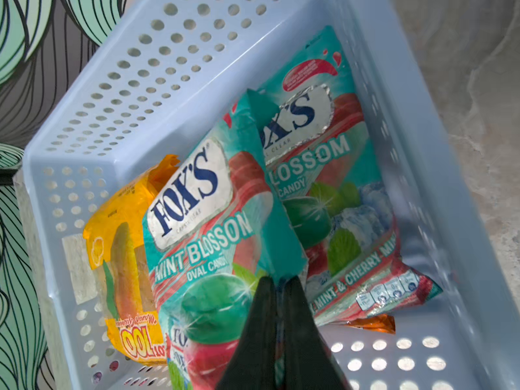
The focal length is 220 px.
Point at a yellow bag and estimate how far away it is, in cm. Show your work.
Location: (113, 231)
Opposite edges: (121, 352), (131, 181)
Size in pixels = √((131 − 121)² + (352 − 181)²) = 171 px
Physical size ≈ 15.6 cm
Distance from the camera = focal length × physical size ÷ size in pixels = 220 × 15.6 ÷ 171 = 20.1 cm
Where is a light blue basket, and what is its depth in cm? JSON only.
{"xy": [184, 53], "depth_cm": 19.0}
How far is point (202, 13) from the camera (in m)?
0.166
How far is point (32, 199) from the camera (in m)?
0.237
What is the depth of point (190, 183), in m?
0.129
